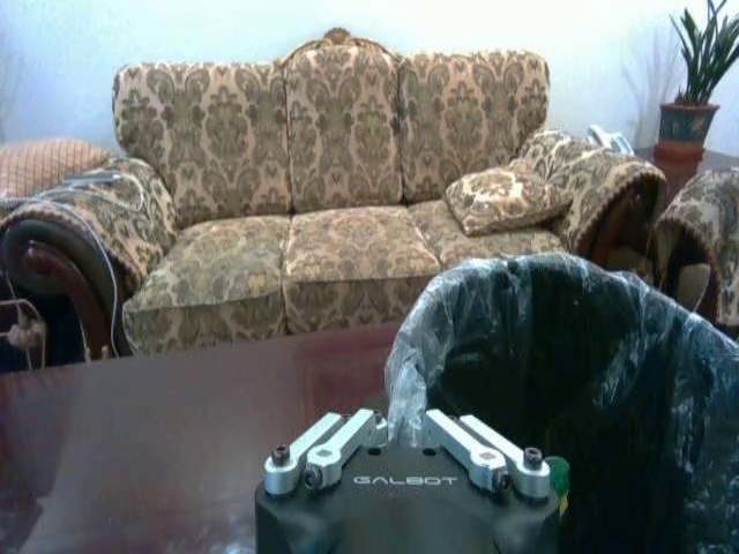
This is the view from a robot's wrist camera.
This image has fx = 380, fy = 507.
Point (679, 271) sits 135.1 cm from the camera.
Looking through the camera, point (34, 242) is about 115.2 cm away.
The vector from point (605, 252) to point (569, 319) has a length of 138.3 cm.
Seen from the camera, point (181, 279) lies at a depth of 127.6 cm.
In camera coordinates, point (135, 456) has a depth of 66.1 cm.
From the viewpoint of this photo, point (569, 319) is 27.7 cm away.
